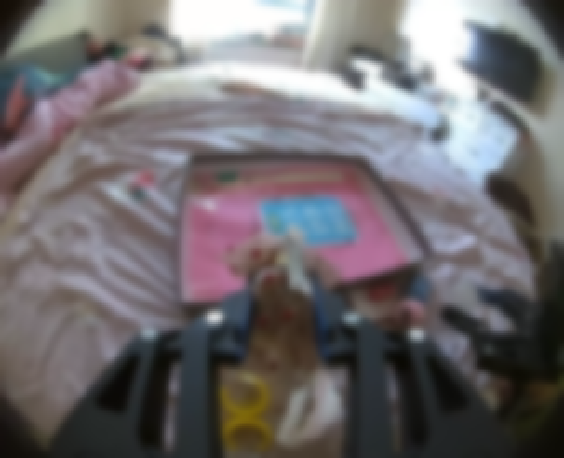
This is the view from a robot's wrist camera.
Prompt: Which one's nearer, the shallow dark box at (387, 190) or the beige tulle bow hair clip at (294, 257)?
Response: beige tulle bow hair clip

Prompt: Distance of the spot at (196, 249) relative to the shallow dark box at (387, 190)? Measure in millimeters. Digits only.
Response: 297

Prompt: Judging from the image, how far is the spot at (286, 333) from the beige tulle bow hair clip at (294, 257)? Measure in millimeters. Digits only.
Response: 43

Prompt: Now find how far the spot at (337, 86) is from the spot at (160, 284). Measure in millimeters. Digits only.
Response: 1403

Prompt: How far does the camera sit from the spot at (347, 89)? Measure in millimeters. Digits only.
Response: 1086

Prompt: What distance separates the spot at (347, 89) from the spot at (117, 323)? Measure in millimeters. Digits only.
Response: 1420

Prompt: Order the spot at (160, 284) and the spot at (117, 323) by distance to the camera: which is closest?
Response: spot at (117, 323)

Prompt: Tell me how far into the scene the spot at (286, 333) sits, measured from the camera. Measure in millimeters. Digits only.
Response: 94

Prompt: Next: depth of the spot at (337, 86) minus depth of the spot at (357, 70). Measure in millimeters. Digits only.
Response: -850

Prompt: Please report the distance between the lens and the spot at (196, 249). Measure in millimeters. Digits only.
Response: 229

